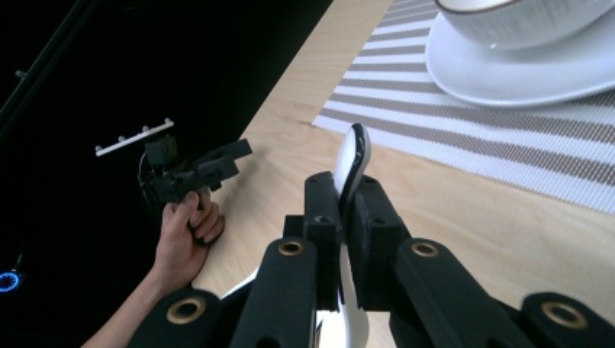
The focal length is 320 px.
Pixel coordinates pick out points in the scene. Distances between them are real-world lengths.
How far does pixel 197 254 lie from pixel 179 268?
3.0 cm

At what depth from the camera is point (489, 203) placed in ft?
0.636

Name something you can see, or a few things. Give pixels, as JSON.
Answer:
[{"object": "handle", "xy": [356, 155]}]

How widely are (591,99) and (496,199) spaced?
7.6 centimetres

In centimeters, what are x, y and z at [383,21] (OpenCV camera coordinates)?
(9.8, -19.5, 40.1)

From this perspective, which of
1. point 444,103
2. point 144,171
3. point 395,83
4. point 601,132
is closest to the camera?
point 601,132

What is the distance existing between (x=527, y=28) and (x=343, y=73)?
250 millimetres

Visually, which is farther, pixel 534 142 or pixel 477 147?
pixel 477 147

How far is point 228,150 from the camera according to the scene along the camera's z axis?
433 mm

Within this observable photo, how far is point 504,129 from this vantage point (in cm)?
21.0

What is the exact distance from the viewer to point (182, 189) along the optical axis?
34.4 cm

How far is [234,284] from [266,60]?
0.946 meters

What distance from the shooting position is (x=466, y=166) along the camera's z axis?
218mm

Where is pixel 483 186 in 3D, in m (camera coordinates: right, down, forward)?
(0.114, 0.008, 0.202)

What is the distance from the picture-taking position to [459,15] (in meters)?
0.193

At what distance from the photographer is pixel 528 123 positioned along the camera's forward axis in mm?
200

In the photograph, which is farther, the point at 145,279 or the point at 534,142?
the point at 145,279

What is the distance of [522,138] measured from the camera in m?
0.198
